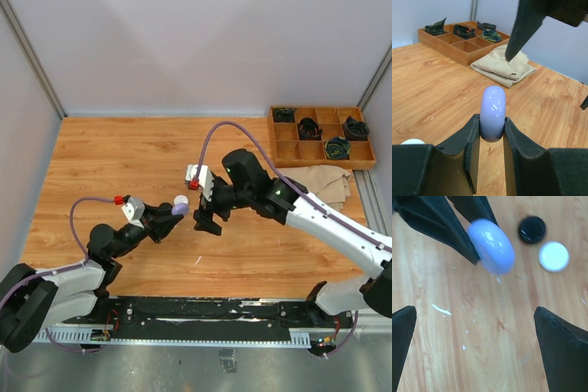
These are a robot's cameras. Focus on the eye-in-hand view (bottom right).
* **end effector to the white case seen at (554, 256) axial:** 7 inches
* **end effector to the black case seen at (532, 229) axial:** 8 inches
* **the white case seen at (554, 256) left-right offset:** 5 inches right
